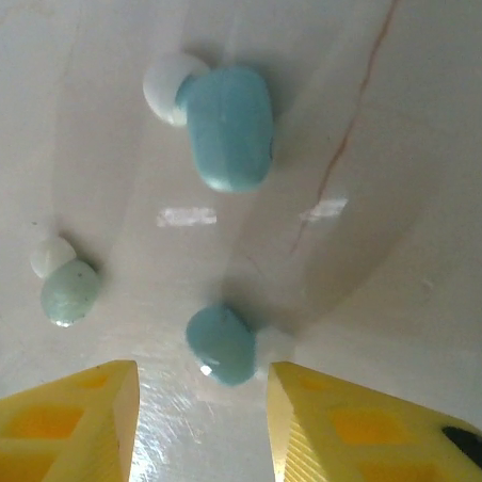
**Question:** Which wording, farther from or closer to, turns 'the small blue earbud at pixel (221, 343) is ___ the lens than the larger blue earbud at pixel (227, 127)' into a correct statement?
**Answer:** farther from

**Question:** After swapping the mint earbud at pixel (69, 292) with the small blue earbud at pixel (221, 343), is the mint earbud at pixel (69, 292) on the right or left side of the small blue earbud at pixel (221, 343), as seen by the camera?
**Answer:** right

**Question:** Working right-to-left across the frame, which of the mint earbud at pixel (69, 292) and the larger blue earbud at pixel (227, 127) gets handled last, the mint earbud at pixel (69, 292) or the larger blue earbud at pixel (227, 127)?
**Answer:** the mint earbud

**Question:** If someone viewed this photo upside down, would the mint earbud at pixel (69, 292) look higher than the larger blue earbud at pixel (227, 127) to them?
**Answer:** yes

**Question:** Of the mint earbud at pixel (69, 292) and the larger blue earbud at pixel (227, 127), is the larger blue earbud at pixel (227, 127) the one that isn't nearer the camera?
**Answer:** no

